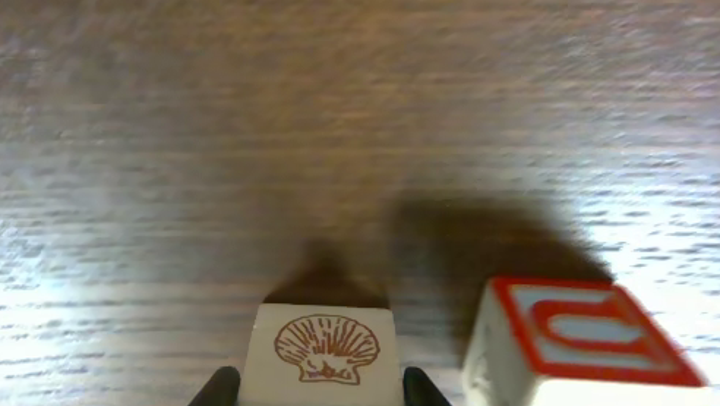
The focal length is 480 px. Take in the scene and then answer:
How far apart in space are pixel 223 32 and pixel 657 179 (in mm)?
87

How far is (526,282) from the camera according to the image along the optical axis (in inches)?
4.12

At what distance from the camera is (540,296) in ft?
0.329

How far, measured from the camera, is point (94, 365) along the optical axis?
0.374 feet

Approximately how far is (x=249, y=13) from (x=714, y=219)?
0.100 metres

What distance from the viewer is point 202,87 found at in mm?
86

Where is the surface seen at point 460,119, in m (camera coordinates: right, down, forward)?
(0.018, -0.015, 0.091)

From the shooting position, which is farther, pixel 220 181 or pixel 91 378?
pixel 91 378

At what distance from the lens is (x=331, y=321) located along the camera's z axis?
98 mm

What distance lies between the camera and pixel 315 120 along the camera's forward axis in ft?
0.294

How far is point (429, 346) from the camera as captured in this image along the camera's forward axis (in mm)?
114

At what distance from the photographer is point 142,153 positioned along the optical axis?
0.297 ft

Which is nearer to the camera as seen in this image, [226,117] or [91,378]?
[226,117]

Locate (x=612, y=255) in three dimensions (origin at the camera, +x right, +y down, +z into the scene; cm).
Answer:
(5.3, 1.1, 10.5)

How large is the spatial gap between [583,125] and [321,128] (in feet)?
0.160

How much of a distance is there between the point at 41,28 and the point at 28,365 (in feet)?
0.280
